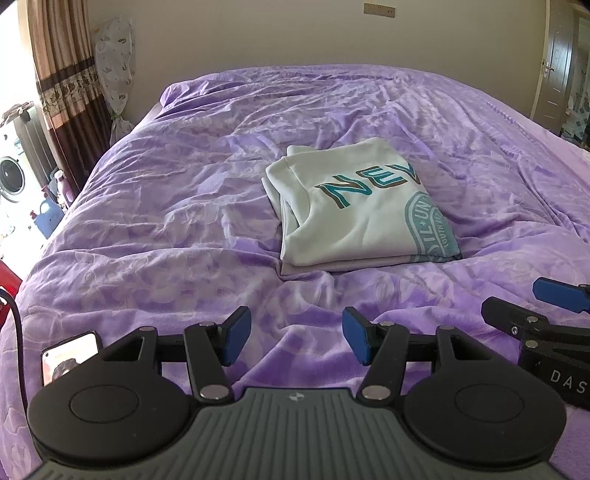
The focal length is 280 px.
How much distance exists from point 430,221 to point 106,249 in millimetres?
436

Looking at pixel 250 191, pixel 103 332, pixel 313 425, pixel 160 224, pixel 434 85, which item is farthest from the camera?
pixel 434 85

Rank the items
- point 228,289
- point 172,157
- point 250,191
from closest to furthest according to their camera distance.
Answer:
point 228,289 < point 250,191 < point 172,157

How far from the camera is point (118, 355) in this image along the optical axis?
73 millimetres

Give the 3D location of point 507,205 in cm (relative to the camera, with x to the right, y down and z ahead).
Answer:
(40.8, -8.0, 41.1)

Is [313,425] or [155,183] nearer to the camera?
[313,425]

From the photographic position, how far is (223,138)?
60.7 cm

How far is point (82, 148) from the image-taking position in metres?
1.224

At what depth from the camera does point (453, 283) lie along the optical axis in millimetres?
247

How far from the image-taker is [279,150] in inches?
21.44

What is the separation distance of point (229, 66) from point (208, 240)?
1897mm

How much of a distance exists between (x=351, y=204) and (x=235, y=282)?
0.208m

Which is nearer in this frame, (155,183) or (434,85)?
(155,183)

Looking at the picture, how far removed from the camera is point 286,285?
296 millimetres

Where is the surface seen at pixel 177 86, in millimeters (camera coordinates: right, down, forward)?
(-457, -618, 859)

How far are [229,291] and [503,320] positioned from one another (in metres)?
0.239

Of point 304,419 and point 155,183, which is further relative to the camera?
point 155,183

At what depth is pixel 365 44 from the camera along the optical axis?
5.288 ft

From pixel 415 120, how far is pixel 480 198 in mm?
351

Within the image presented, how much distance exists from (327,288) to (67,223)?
41.9 cm

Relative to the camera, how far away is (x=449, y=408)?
0.049 metres

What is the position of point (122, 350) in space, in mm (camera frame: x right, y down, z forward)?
(-60, 36, 76)

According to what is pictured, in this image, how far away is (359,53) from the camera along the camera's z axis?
5.462 ft
